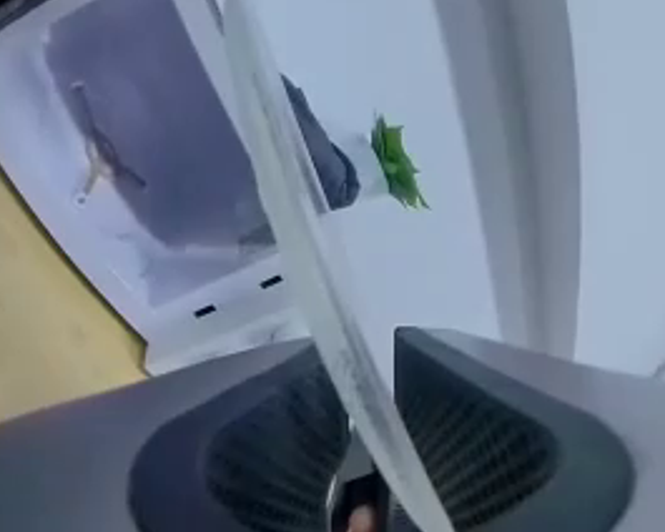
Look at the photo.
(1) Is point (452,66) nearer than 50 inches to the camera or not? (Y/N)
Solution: Y
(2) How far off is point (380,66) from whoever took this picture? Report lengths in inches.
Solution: 22.2
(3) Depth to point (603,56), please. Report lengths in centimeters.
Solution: 49.3
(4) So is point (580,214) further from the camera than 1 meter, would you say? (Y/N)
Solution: N
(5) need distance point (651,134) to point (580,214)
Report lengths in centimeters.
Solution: 25.2
